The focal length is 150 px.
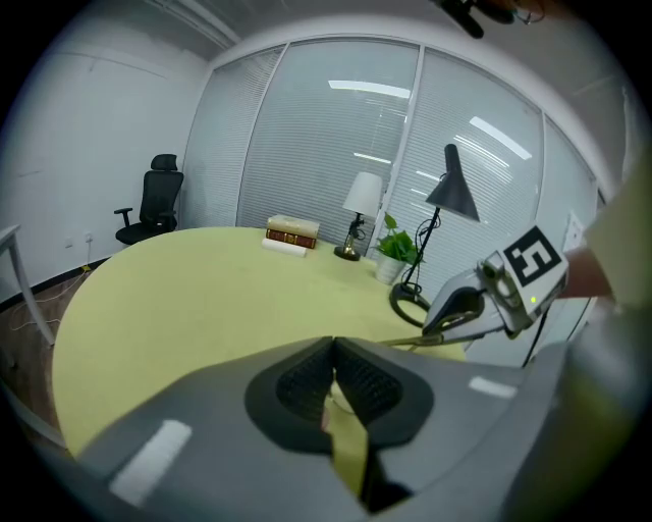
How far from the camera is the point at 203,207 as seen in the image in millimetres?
1318

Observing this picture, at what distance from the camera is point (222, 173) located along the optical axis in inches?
44.99

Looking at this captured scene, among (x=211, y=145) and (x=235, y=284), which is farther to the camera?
(x=211, y=145)

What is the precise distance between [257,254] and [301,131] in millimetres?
969

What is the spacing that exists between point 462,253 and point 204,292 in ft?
4.028

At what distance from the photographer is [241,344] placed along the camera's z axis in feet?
0.600

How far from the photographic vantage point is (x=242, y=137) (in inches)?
39.32

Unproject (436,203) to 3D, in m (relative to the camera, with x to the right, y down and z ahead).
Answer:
(0.234, -0.123, 0.286)

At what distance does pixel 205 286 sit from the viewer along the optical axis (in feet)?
0.859

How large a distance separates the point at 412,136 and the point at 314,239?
0.877 m

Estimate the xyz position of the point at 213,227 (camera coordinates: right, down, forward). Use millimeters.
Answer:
(-547, -149, 615)

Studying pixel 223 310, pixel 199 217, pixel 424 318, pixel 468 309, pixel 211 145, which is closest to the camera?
pixel 468 309

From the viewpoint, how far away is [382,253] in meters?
0.519

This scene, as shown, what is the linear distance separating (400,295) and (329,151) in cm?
94.8

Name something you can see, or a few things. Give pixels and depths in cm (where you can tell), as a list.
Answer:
- black office chair (153,199)
- white shade (364,194): 60.4 cm

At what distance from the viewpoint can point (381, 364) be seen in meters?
0.062

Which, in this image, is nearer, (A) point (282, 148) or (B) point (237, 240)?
(B) point (237, 240)

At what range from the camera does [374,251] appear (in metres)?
0.967
